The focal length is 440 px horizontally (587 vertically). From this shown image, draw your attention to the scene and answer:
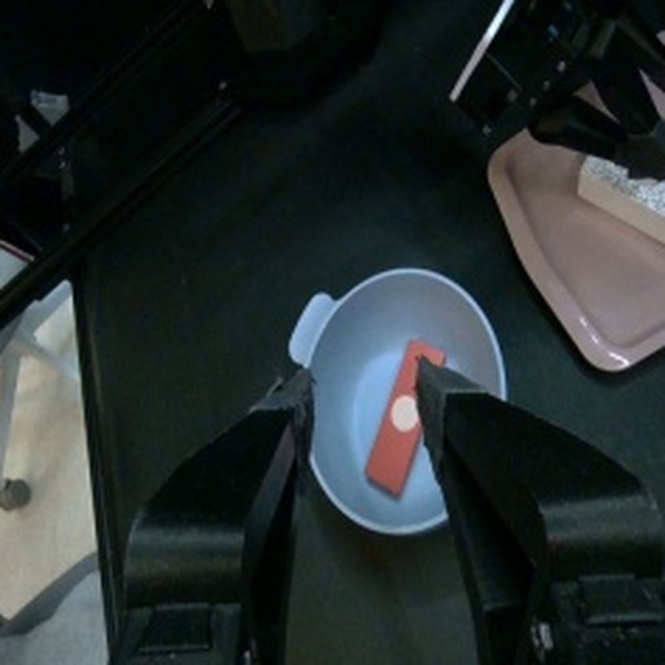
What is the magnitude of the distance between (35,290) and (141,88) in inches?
9.18

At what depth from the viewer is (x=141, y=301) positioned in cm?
43.2

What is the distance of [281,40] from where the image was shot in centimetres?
43.7

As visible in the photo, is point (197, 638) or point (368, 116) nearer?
point (197, 638)

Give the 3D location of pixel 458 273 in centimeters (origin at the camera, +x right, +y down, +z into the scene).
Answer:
(9.3, -3.2, 32.2)

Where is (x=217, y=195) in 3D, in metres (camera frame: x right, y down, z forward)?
(-0.116, -0.104, 0.447)

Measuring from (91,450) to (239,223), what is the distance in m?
0.201

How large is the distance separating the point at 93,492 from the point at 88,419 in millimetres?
56

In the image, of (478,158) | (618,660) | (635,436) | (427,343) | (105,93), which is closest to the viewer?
(618,660)

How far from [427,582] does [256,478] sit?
211mm

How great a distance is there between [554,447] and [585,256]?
0.803ft

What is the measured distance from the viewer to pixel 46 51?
58.7cm

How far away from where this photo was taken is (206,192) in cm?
45.5

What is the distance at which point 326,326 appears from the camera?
0.284 m

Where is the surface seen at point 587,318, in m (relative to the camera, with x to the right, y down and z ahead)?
(0.162, -0.007, 0.273)

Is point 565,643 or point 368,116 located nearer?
point 565,643

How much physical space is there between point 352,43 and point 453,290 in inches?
10.30

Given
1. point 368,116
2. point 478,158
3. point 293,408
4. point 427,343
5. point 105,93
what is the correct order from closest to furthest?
point 293,408, point 427,343, point 478,158, point 368,116, point 105,93

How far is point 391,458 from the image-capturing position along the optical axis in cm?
27.9

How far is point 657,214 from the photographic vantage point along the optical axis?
26.1 centimetres

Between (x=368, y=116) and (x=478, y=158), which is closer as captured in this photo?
(x=478, y=158)

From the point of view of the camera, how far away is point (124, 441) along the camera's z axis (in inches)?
14.91

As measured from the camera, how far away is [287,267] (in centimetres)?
38.1
